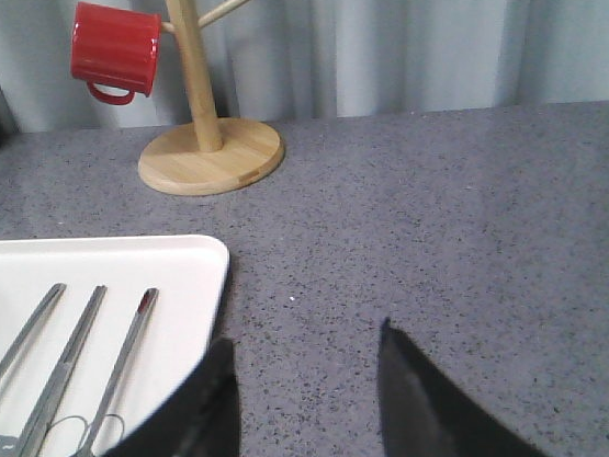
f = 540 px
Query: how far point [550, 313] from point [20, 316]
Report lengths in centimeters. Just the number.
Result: 36.7
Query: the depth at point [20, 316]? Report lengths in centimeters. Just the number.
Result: 39.0
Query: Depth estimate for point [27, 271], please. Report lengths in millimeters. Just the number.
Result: 429
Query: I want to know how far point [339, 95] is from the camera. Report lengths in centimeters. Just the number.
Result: 61.8
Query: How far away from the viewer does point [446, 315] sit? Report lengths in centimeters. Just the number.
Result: 36.6
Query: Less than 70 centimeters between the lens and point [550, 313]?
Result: yes
